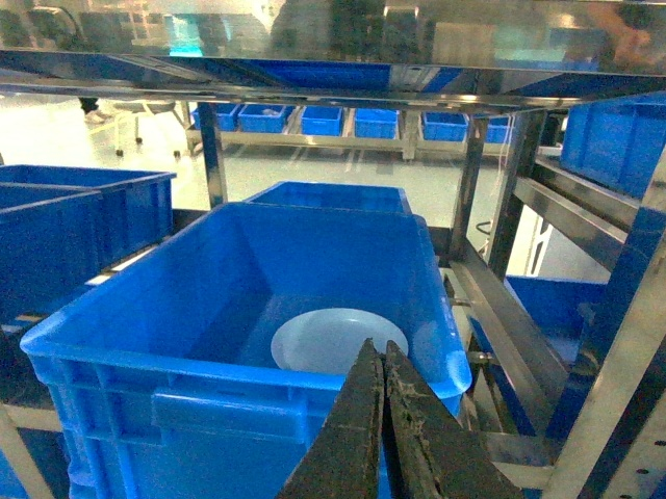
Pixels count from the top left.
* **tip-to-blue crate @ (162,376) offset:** 5.1in left, 5.5in down and 5.0in forward
